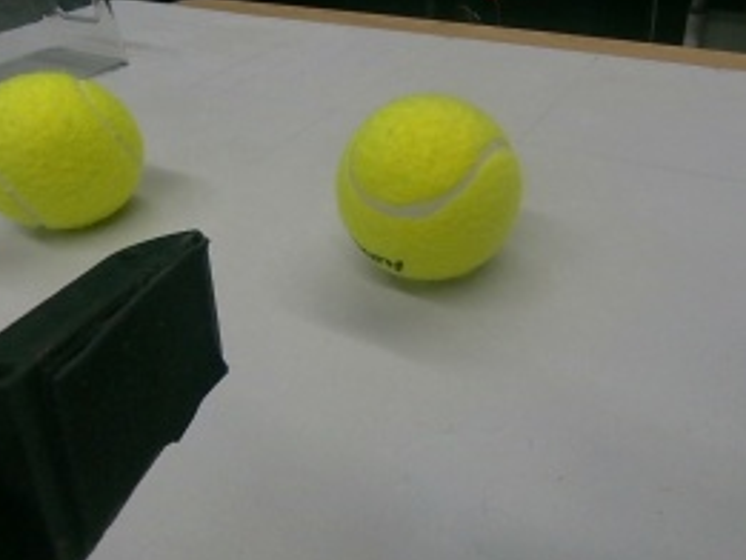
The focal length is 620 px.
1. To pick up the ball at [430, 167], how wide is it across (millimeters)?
62
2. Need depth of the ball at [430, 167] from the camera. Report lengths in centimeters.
19.6
